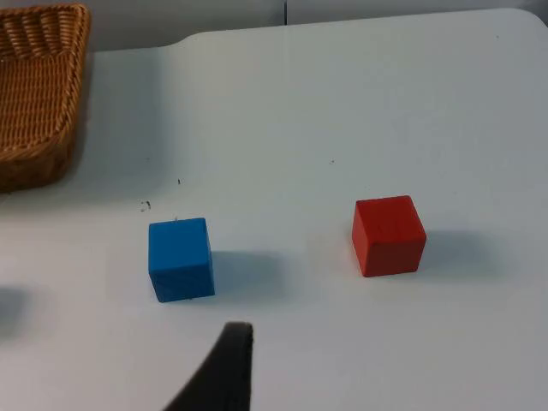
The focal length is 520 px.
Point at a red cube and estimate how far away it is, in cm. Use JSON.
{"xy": [388, 235], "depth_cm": 42.9}
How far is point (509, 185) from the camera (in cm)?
53.1
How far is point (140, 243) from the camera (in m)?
0.50
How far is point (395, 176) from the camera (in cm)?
54.5
